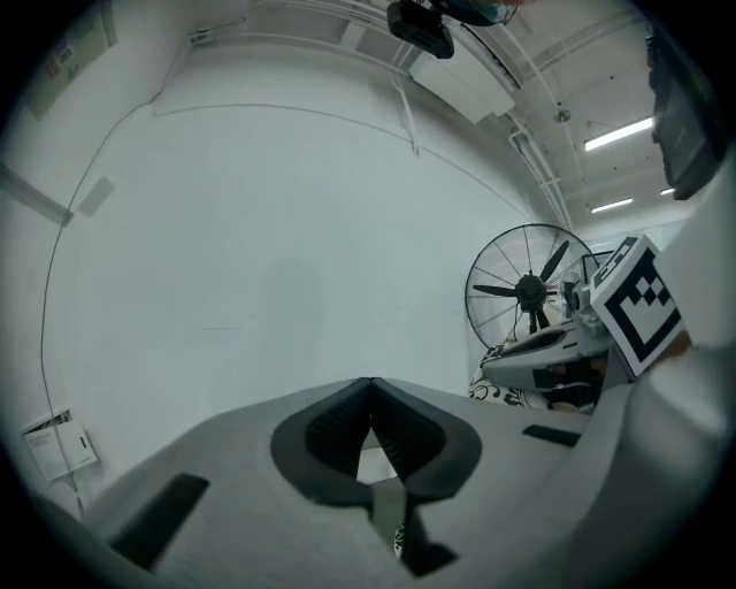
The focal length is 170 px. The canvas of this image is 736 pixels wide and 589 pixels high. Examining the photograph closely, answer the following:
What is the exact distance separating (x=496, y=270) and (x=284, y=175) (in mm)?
1231

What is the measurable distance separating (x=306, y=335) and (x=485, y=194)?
6.538 feet

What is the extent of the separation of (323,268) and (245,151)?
0.67 meters

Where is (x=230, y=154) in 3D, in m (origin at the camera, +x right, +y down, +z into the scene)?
(-0.607, -0.610, 0.514)

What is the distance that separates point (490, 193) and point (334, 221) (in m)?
1.81

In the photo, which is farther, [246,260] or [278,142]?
[278,142]

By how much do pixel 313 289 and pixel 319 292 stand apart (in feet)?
0.08

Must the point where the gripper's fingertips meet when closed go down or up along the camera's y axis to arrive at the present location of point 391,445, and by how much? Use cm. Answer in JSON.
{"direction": "down", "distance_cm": 3.1}

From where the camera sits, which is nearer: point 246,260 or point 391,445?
point 391,445

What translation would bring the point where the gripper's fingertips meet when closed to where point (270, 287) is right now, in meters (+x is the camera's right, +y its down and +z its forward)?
(-0.357, -0.077, 0.458)

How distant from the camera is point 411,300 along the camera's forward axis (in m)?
0.83

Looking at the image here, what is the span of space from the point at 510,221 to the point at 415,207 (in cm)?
160.1

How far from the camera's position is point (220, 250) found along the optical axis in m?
0.50

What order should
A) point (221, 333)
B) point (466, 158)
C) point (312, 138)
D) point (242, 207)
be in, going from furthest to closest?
point (466, 158) → point (312, 138) → point (242, 207) → point (221, 333)

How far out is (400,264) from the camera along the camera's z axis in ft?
2.70

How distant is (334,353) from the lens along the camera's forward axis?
0.64m

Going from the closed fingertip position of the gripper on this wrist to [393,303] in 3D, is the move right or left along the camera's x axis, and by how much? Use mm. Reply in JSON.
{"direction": "right", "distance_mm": 105}

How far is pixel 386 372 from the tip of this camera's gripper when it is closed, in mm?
690

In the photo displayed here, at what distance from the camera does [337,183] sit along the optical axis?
0.72m

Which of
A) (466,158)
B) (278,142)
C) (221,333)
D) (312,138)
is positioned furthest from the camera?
(466,158)

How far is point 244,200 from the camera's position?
543mm

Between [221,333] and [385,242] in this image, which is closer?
[221,333]

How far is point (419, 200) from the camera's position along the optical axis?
945 mm

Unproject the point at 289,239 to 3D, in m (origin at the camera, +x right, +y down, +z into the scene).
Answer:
(-0.305, -0.205, 0.612)

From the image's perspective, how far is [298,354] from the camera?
58.2 cm

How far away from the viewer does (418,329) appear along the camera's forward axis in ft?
2.72

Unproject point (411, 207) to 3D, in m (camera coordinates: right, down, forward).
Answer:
(0.237, -0.486, 0.906)
